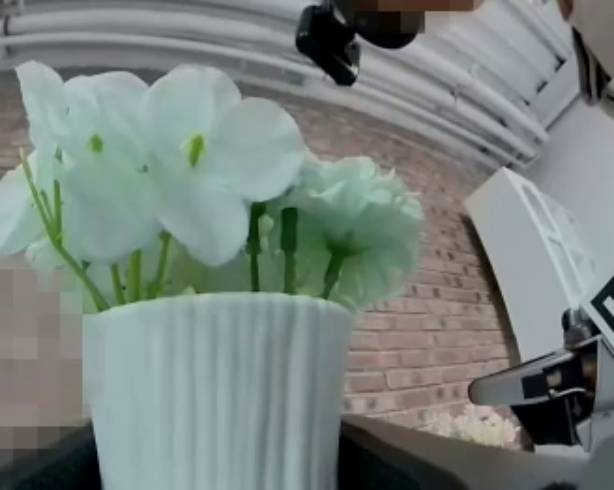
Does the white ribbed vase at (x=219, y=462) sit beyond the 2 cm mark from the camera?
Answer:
Yep.
